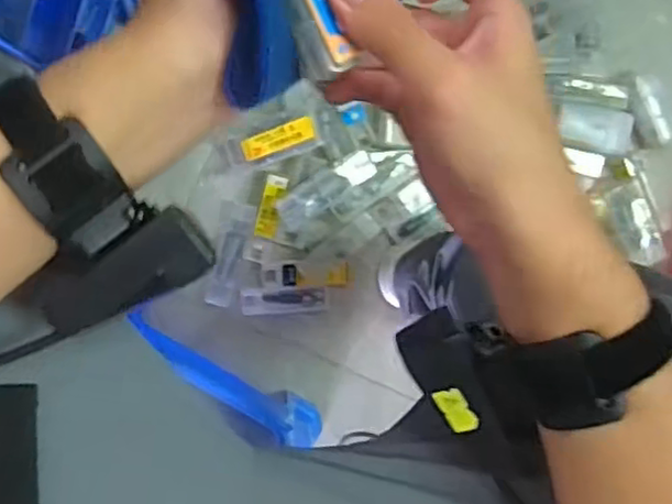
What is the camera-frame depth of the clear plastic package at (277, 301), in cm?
82.5
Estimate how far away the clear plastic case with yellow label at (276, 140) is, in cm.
77.8
